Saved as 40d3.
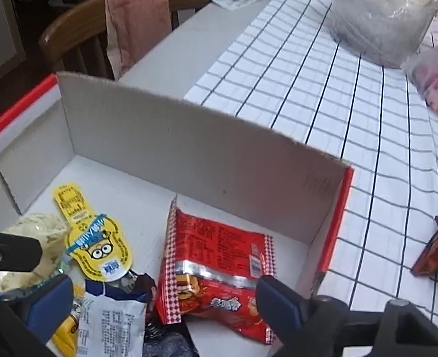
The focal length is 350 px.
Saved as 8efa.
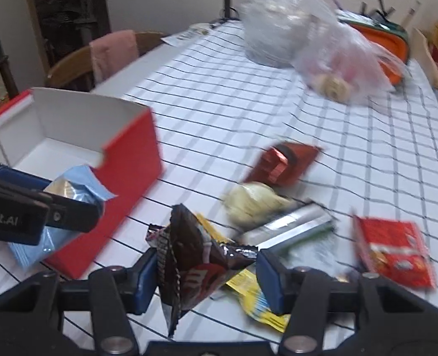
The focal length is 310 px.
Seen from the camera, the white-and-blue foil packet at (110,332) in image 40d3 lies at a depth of 21.2 centimetres.
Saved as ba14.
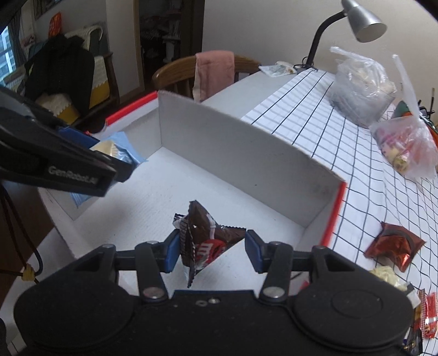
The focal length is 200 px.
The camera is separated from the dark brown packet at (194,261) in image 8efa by 12.6 centimetres.
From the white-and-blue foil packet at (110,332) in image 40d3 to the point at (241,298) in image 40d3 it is 9.7 centimetres.
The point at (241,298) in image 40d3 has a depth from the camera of 24.8 centimetres.
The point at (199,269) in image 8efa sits 12.5 centimetres from the camera.
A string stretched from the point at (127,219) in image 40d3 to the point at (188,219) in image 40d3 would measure 8.5 centimetres.
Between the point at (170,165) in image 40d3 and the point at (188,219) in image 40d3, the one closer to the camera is the point at (188,219) in image 40d3.
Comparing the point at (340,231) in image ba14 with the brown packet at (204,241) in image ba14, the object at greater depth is the point at (340,231) in image ba14.
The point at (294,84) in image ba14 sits 56.3 centimetres from the camera.
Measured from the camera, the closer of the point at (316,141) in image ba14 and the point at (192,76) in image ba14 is the point at (316,141) in image ba14.
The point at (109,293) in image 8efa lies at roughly 7.8 centimetres from the camera.
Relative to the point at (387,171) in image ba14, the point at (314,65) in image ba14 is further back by 33.5 centimetres.
